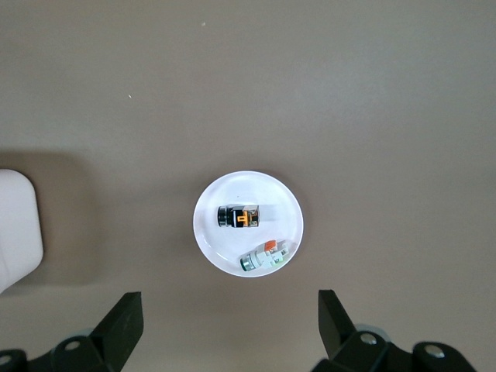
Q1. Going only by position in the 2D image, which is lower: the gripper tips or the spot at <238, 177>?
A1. the gripper tips

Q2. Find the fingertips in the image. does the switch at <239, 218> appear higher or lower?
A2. higher

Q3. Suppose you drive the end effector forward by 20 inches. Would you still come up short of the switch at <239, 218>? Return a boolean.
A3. false

